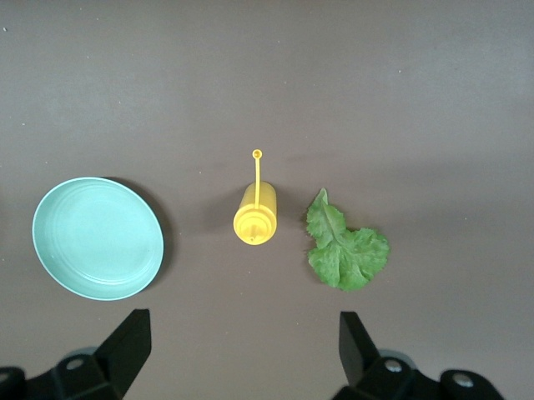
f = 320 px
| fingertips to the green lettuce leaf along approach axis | 32.9 centimetres |
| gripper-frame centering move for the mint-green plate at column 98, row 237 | left 25.2 centimetres, then down 3.7 centimetres |
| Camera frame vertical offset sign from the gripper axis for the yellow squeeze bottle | up |
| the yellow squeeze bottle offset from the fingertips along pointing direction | 17.9 centimetres |
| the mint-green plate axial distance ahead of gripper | 33.9 centimetres |
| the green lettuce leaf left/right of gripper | right |
